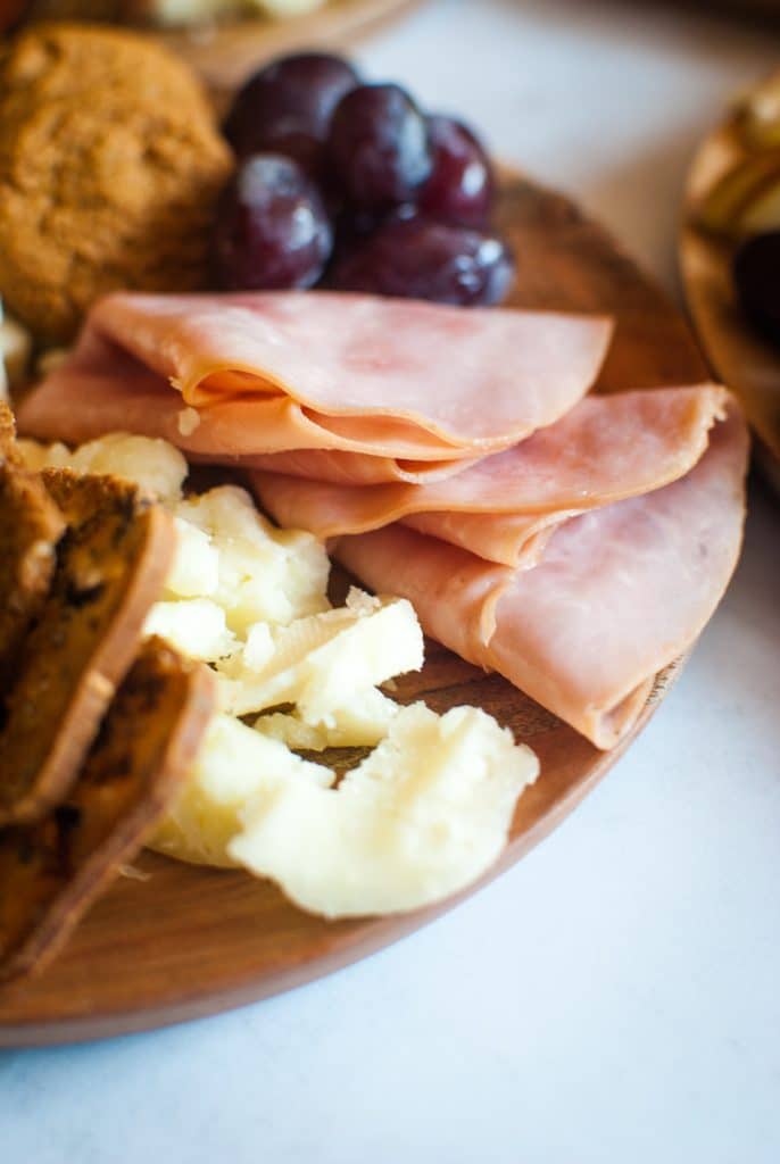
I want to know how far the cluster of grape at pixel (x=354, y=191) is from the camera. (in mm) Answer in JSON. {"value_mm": 309}
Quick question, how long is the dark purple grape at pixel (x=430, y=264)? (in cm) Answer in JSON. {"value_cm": 2.9}
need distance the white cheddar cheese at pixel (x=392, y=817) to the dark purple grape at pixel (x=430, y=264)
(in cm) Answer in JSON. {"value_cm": 11.2}
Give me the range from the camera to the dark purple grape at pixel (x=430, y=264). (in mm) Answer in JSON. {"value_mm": 303}
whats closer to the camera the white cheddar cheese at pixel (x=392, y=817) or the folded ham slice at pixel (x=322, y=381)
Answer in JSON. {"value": "white cheddar cheese"}
